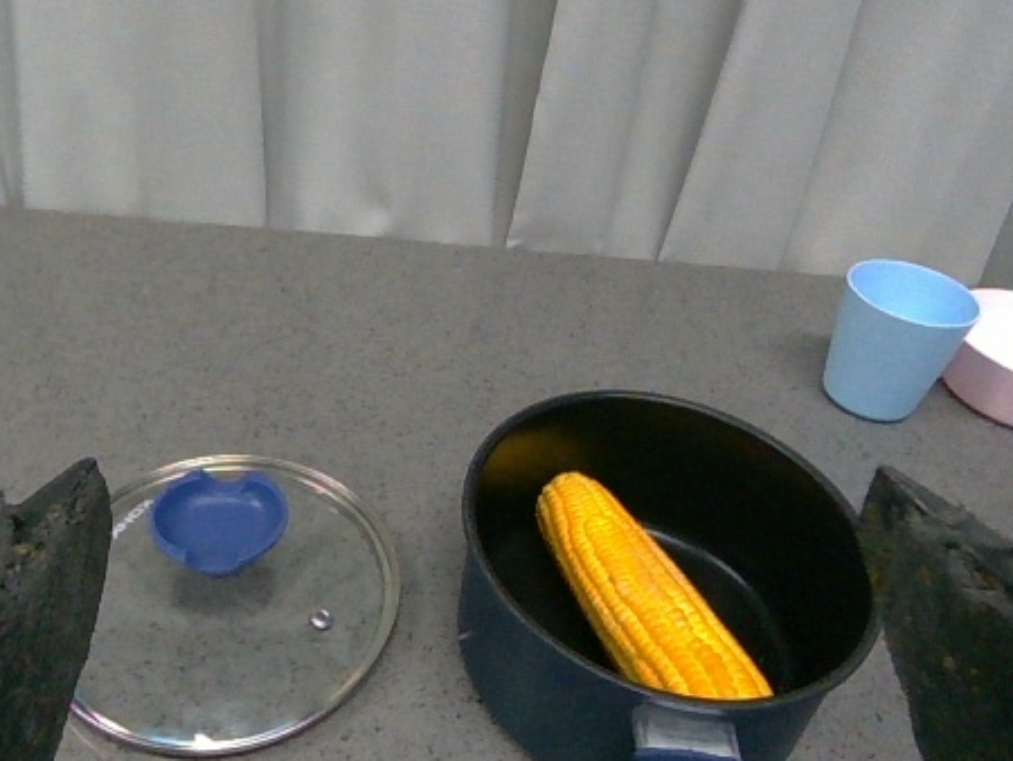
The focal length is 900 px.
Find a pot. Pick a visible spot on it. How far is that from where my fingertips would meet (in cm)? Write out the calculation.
Where the fingertips would meet: pixel (486, 492), depth ≈ 10.2 cm
Pot: pixel (748, 518), depth ≈ 42.9 cm
Ahead = object depth − fingertip depth = 42.9 − 10.2 = 32.7 cm
Right of the fingertips ≈ 15.9 cm
Down from the fingertips ≈ 7.2 cm
Distance = √(ahead² + right² + down²) = √(32.7² + 15.9² + 7.2²) = 37.1 cm
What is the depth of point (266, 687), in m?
0.385
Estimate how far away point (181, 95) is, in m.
0.683
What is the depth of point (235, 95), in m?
0.680
